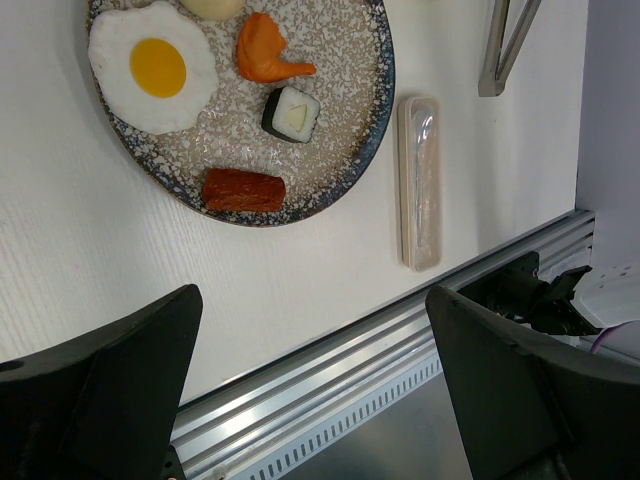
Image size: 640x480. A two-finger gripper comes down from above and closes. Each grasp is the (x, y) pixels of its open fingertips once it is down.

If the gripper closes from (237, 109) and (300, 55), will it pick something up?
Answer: No

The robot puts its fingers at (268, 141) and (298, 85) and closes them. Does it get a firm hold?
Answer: Yes

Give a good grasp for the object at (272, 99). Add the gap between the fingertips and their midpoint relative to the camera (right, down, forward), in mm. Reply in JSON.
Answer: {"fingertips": [[275, 156], [297, 75]], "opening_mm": 75, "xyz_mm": [-31, -114, 348]}

